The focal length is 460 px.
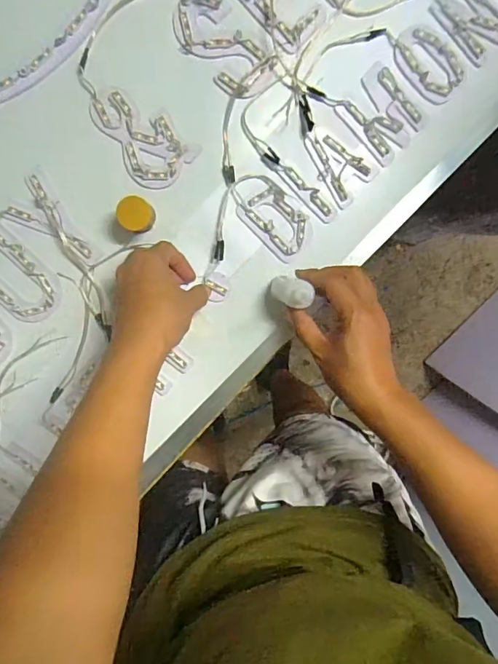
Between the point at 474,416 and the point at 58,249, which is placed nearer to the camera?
the point at 58,249

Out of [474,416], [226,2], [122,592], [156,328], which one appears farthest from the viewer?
[474,416]

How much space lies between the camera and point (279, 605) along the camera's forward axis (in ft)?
1.085

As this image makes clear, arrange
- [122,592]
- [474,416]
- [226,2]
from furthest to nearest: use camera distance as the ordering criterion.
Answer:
[474,416], [226,2], [122,592]

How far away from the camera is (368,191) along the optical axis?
19.93 inches

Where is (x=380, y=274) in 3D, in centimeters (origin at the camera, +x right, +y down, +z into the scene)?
(36.5, -16.1, 128.5)

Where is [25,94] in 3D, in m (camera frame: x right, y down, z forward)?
(-0.222, -0.236, 0.459)

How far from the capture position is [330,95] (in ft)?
1.586

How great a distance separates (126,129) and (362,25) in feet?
0.873

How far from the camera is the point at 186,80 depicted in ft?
1.548

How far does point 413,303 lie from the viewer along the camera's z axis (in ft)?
4.266

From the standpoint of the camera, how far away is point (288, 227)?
0.501 meters

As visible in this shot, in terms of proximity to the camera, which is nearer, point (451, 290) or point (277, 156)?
point (277, 156)

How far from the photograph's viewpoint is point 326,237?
1.668ft

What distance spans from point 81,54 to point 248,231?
0.239 meters

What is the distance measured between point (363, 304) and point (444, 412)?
3.259 ft

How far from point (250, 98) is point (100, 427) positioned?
361mm

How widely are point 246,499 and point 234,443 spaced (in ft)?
2.539

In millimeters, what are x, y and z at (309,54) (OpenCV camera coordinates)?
(62, -285, 476)

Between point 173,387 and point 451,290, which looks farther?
point 451,290

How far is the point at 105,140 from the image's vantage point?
472mm

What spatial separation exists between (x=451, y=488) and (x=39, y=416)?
421 mm

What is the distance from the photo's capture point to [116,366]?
0.346 metres
